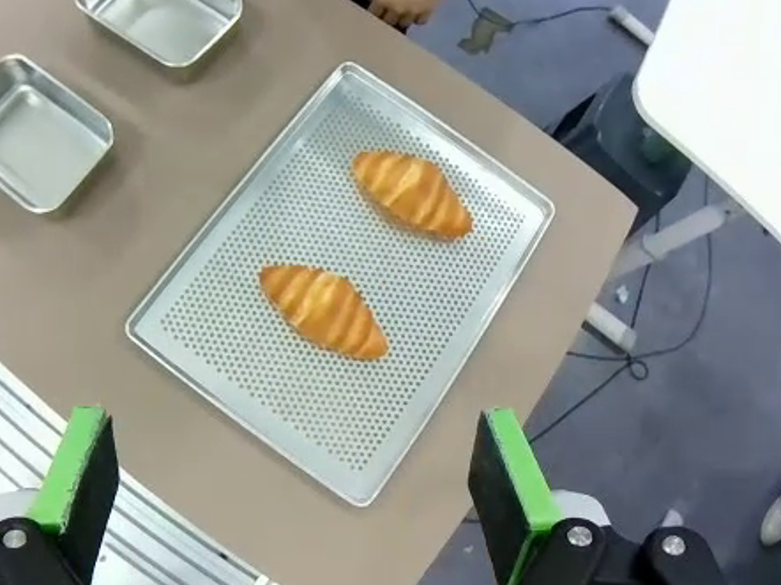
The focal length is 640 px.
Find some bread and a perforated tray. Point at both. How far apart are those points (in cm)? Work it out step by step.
Bread: at (318, 303), depth ≈ 61.9 cm
Perforated tray: at (345, 417), depth ≈ 63.4 cm
Offset in the image plane ≈ 12.4 cm
Depth offset = 63.4 - 61.9 = 1.5 cm
Distance = sqrt(offset in the image plane^2 + depth offset^2) = sqrt(12.4^2 + 1.5^2) = 12.5 cm
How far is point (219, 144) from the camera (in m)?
0.710
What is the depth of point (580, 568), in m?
0.081
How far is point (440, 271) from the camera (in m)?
0.685
